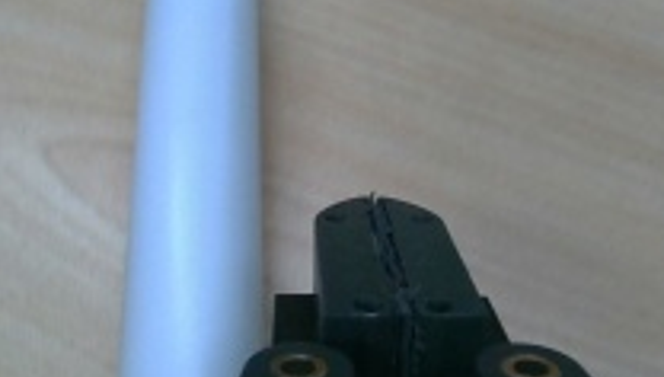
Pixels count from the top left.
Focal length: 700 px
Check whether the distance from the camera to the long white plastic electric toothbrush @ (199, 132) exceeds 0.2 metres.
no

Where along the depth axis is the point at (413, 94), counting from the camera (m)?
roughly 0.159 metres

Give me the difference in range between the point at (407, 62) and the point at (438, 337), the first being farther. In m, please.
roughly 0.086 metres

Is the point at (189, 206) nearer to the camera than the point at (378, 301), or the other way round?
the point at (378, 301)

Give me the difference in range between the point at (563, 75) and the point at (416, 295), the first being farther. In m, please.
roughly 0.081 metres

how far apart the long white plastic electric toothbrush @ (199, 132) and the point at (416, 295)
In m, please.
roughly 0.073 metres

